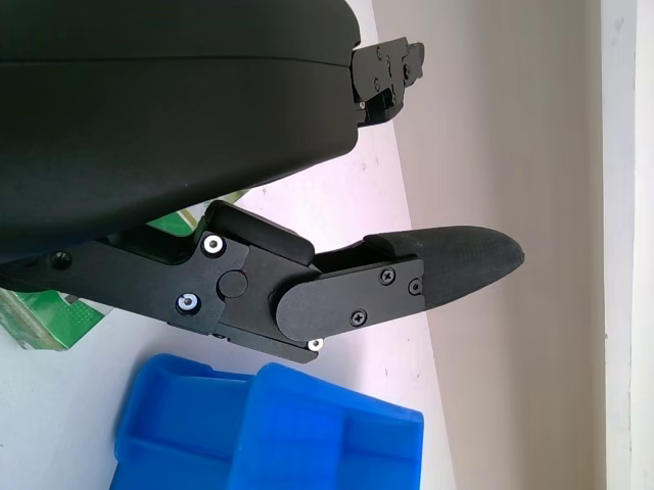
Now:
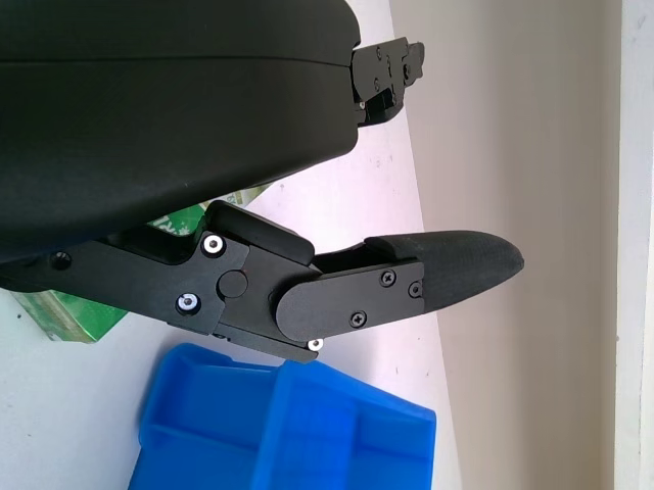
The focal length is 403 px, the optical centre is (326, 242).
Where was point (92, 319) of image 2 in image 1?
[63, 326]
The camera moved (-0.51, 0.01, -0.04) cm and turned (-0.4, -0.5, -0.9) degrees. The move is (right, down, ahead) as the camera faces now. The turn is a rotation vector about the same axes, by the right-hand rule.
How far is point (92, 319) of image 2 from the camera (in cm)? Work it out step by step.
Same point in image 1: (63, 326)
Lens distortion: small
Without the rotation = (63, 326) rotated by (0.4, 0.5, 0.9) degrees = (67, 319)
Parallax in x = 67 - 92 = -25 px
Pixels from centre = 67 - 326 = -259 px
Depth = (focal length * move right - pixels from centre * move ahead) / parallax = (403 * (-0.51) - (-259) * (-0.04)) / (-25) = (-205.53 - 10.36) / (-25) = -215.89 / (-25) = 8.6 cm
